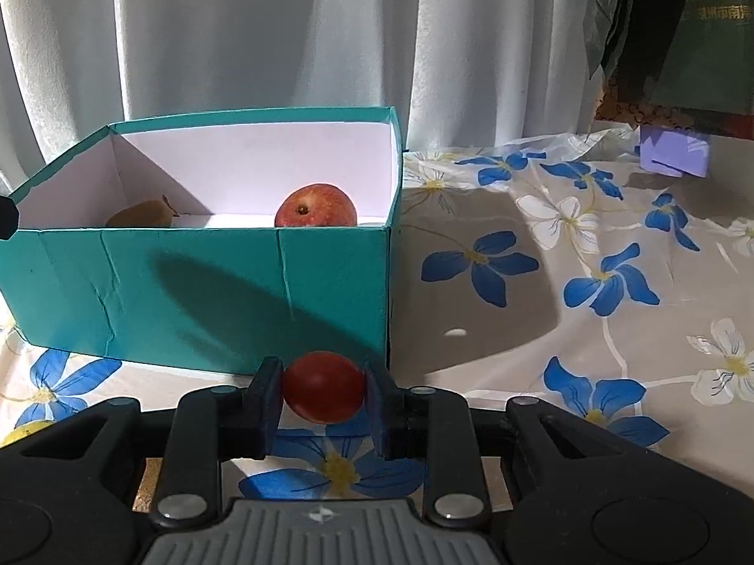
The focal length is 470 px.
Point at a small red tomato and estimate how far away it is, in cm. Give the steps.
Pixel: (322, 383)
Edge pixels: (323, 351), (323, 423)
Apparent span = 423 - 351 = 72 px
Real span ~ 2.1 cm
Distance = focal length * real span / apparent span = 470 * 2.1 / 72 = 13.7 cm
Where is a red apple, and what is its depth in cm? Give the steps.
Pixel: (316, 205)
Edge pixels: (280, 205), (353, 205)
Apparent span = 353 - 280 = 73 px
Real span ~ 5.8 cm
Distance = focal length * real span / apparent span = 470 * 5.8 / 73 = 37.3 cm
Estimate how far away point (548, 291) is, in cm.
33.5
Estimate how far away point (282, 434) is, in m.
0.254
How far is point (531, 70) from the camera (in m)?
0.509
